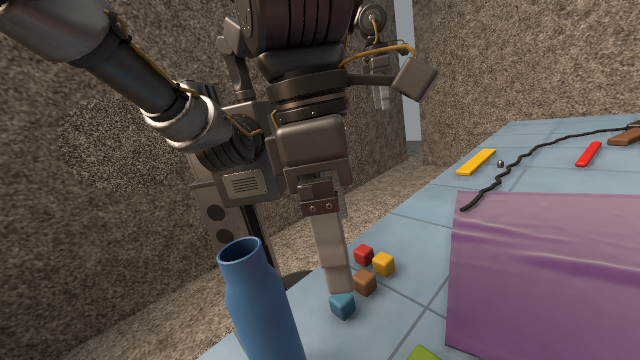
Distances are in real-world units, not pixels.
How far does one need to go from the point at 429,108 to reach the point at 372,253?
9.336 ft

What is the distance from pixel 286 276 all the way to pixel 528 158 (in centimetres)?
116.7

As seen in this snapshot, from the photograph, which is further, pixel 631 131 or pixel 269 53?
pixel 631 131

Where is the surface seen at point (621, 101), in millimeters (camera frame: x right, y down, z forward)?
(2308, -601, 1755)

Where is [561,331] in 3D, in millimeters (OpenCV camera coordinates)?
(311, 195, 295)

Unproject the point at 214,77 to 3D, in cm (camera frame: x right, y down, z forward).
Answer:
(-77.8, -75.6, 169.1)

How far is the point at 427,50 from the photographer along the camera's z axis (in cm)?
262.1

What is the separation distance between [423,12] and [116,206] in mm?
3314

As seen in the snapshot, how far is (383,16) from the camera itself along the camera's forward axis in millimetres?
564

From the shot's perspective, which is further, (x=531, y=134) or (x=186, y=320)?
(x=186, y=320)

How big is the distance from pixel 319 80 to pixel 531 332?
41.2cm

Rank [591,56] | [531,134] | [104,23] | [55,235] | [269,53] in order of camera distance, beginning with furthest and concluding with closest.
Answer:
1. [591,56]
2. [55,235]
3. [531,134]
4. [104,23]
5. [269,53]

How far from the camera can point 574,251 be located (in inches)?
16.07

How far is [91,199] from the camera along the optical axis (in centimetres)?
134.6

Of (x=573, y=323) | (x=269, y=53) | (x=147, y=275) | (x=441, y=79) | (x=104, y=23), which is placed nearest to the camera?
(x=269, y=53)

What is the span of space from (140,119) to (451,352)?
184.1cm

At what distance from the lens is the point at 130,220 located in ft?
4.828

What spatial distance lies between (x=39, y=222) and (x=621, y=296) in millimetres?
2127

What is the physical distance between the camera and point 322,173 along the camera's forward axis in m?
0.175

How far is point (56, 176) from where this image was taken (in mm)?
1248

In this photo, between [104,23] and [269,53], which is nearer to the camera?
[269,53]

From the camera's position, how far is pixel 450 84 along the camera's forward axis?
2.568 metres

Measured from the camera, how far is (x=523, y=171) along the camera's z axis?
2.468ft
